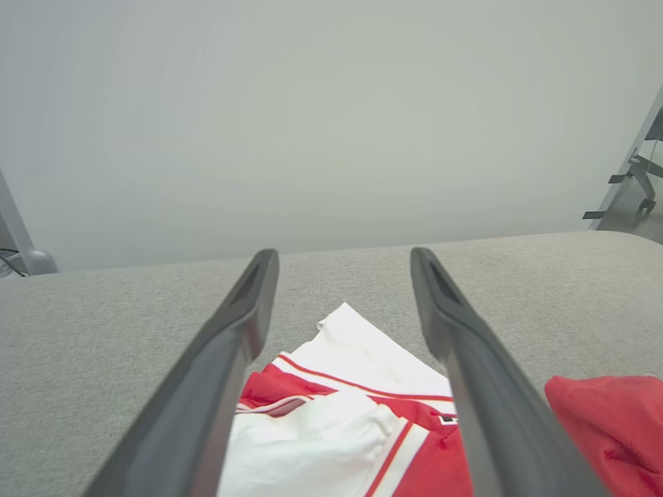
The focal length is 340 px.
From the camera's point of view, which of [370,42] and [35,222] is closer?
[370,42]

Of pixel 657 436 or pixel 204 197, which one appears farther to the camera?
pixel 204 197

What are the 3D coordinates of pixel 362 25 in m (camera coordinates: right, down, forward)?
(0.045, -0.328, 0.478)

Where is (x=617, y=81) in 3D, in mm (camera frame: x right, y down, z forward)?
(538, -315, 605)

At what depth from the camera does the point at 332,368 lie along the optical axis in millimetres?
269

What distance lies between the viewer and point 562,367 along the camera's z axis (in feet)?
0.966

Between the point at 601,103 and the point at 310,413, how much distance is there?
77.7 cm

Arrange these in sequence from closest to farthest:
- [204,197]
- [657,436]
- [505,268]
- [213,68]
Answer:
[657,436], [505,268], [213,68], [204,197]

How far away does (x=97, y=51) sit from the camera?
43.8 centimetres

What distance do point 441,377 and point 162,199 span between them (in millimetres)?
522

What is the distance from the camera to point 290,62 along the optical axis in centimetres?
49.0

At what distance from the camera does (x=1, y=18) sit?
398 mm

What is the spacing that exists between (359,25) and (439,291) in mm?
517

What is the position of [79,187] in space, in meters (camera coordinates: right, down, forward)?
(-0.411, -0.100, 0.538)

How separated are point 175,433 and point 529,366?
1.037 feet

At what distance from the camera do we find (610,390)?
20.2 cm

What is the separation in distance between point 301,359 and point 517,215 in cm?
65.9

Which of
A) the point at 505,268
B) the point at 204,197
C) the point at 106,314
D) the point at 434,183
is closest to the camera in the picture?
the point at 106,314

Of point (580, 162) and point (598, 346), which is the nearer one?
point (598, 346)

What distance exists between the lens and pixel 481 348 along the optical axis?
70 mm

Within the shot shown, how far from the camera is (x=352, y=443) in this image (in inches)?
7.78

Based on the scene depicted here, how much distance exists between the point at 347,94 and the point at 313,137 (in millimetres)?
86

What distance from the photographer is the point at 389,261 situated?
0.427 meters
